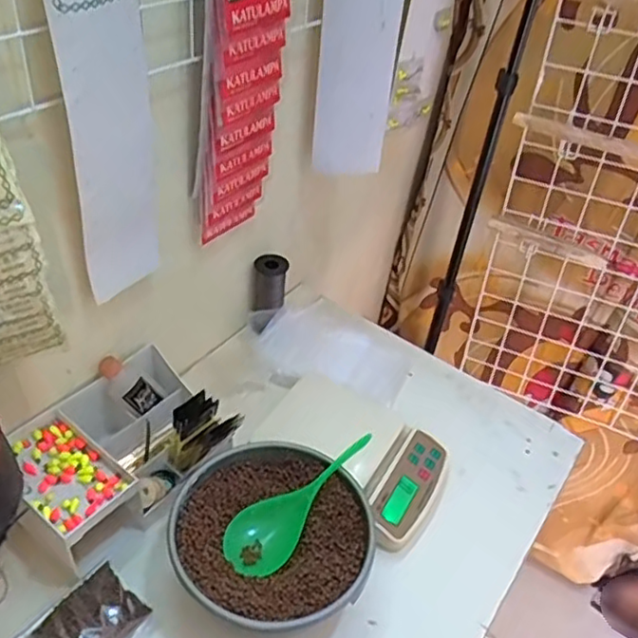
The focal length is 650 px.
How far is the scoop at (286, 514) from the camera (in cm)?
66.8
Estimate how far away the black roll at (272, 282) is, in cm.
94.4
